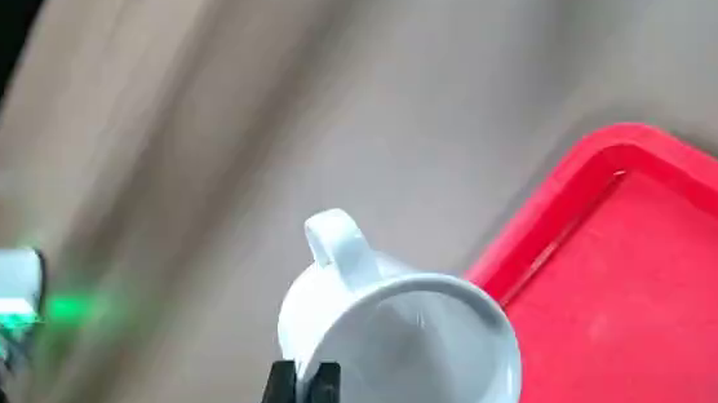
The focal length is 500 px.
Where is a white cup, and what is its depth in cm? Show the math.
Pixel: (425, 349)
Opposite edges: (288, 291), (517, 399)
Apparent size = sqrt((517 - 288)^2 + (399 - 291)^2) = 253 px
True size ≈ 8.8 cm
Distance = focal length * true size / apparent size = 500 * 8.8 / 253 = 17.4 cm
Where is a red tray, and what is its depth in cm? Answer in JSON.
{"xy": [616, 273], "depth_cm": 32.8}
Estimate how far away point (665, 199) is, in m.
0.317
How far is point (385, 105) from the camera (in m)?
0.484
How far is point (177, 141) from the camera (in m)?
0.727
